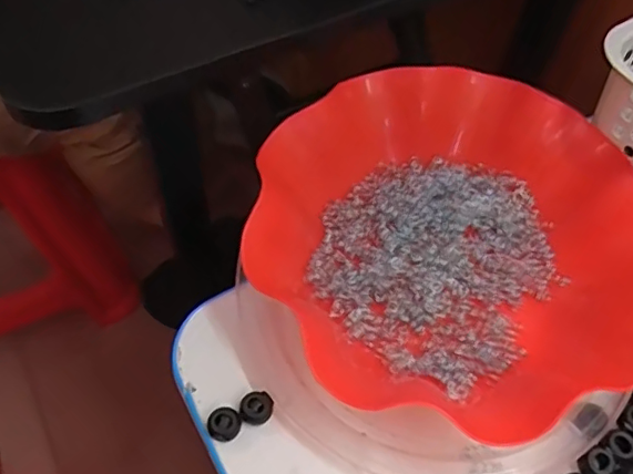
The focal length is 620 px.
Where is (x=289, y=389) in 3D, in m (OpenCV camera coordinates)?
(-0.015, 0.086, 0.350)

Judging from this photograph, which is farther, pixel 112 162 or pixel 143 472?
pixel 143 472

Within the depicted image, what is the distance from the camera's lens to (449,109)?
40.2 centimetres

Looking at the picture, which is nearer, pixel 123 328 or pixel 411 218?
pixel 411 218

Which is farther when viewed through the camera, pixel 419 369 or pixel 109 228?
pixel 109 228

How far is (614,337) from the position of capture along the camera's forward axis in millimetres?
327

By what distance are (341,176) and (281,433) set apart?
0.16 metres

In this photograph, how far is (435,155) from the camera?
417 mm

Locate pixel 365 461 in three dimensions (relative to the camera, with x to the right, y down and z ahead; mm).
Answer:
(26, 120, 332)

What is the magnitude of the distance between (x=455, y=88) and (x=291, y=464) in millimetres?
248

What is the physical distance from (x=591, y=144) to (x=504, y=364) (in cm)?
14.2

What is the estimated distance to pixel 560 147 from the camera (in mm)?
382

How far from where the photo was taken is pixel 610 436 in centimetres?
32.7

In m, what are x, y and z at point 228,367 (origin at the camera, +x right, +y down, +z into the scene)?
(-0.050, 0.075, 0.354)

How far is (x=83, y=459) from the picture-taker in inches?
45.07

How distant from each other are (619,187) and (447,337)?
13.3 cm

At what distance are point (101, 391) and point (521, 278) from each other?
941 millimetres

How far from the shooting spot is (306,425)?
340 mm

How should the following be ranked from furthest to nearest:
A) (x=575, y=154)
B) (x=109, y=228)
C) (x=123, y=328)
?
(x=123, y=328)
(x=109, y=228)
(x=575, y=154)

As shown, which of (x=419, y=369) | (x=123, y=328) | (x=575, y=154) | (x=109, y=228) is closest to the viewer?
(x=419, y=369)

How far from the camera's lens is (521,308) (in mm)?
377

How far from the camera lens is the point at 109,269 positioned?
3.238 ft

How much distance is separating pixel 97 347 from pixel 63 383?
8.8 cm
